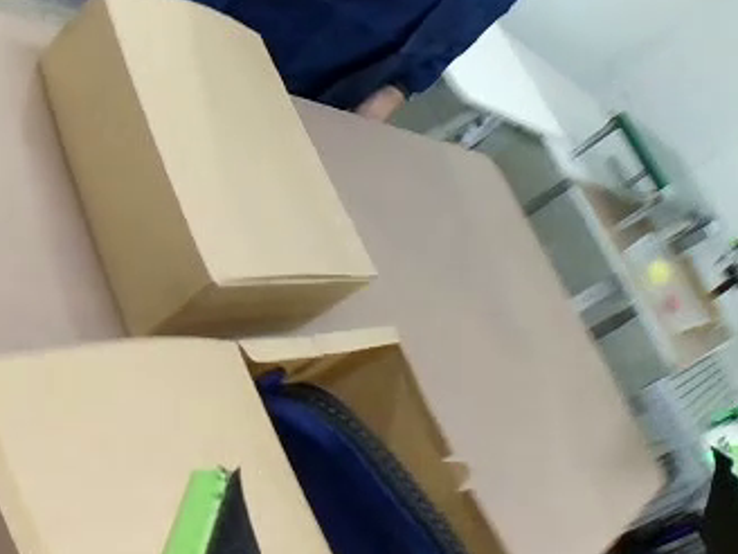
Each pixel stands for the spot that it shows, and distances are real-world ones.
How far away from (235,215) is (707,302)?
1.99 meters

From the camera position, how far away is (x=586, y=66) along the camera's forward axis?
3469mm

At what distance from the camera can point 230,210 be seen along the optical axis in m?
0.52

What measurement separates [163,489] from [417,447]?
29.3 centimetres

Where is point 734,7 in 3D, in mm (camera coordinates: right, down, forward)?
(1627, -1215, 3274)

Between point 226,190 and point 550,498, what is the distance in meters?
0.53

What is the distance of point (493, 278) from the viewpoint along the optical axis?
105.1cm

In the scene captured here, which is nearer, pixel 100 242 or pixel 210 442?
pixel 210 442

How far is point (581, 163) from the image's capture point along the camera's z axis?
2225 millimetres

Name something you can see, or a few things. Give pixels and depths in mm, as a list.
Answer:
- navy case (376,528): 465 mm

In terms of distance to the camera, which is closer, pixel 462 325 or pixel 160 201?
pixel 160 201

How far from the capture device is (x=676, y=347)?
6.542ft

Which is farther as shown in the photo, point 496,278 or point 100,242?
point 496,278

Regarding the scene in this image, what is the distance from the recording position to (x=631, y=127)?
2.04 metres

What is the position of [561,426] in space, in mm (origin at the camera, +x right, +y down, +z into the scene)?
(234, 185, 972)

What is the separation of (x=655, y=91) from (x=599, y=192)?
151.4cm

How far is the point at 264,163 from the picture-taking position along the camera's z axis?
0.58m

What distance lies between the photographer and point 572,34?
322.3 cm
